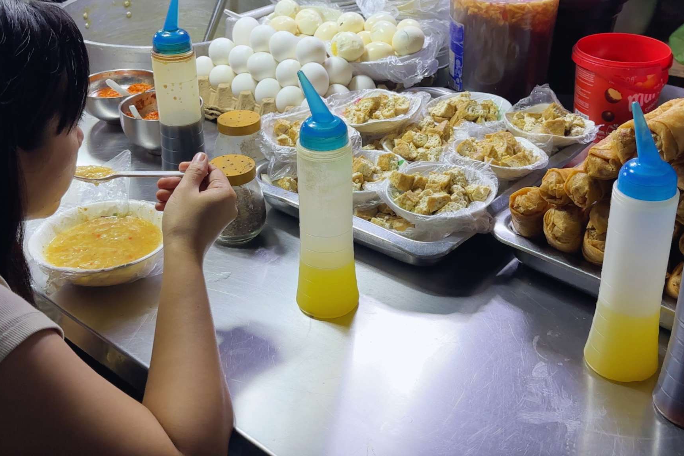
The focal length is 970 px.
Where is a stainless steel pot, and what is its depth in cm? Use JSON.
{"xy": [145, 16], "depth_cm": 171.4}
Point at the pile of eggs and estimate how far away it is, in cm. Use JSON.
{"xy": [301, 50], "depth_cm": 133.9}
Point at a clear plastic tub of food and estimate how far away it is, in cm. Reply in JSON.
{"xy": [502, 20], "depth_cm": 133.2}
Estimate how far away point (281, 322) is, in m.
0.990
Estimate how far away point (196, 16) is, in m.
1.726
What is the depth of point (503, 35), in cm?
134.4
